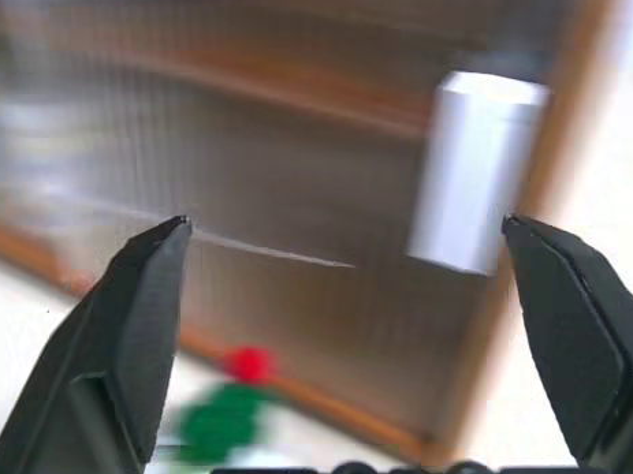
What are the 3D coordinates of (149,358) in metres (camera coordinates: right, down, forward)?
(-0.025, 0.018, 0.082)

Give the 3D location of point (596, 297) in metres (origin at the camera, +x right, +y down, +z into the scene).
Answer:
(0.040, 0.009, 0.078)

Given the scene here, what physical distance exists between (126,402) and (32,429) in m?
0.012

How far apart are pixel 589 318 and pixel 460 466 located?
0.028 metres

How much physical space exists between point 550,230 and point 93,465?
3.19 inches

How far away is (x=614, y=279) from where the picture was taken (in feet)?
0.270

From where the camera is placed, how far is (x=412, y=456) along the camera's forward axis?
0.768ft

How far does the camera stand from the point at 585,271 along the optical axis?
0.084m

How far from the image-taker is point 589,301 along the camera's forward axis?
0.259 ft

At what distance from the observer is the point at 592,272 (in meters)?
0.083

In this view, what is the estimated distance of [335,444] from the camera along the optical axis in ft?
0.777

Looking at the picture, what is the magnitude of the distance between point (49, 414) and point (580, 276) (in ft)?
0.247

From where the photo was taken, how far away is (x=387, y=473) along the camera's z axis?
67 mm

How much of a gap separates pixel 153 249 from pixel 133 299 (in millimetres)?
14

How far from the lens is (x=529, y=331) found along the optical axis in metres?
0.098

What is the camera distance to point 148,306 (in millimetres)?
83

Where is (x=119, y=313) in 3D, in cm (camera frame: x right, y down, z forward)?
(-2.7, 1.1, 7.5)
